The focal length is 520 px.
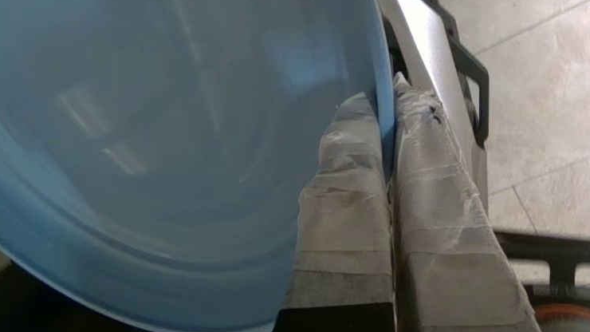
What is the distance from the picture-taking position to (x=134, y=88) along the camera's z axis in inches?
7.69

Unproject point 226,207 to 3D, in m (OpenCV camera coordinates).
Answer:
(-0.025, 0.015, 0.196)

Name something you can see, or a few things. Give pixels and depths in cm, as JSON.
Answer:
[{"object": "plate", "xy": [95, 73], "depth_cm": 19.5}]

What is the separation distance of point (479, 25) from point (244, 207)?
3.323 feet

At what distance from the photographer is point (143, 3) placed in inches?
7.02

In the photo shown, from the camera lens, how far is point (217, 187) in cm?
19.7

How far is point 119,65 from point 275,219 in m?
0.080

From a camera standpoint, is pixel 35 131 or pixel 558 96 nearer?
pixel 35 131

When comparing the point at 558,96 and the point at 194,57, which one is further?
the point at 558,96

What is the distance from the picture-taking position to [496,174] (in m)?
1.225

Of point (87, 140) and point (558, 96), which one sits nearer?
point (87, 140)

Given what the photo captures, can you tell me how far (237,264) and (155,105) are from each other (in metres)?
0.066

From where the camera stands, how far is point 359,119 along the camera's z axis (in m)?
0.129

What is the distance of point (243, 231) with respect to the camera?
0.193m

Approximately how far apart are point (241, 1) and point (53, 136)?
0.309 feet

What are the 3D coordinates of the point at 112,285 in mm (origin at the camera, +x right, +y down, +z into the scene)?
(-67, 44, 201)

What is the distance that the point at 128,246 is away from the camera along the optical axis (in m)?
0.207

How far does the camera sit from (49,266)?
0.203 m
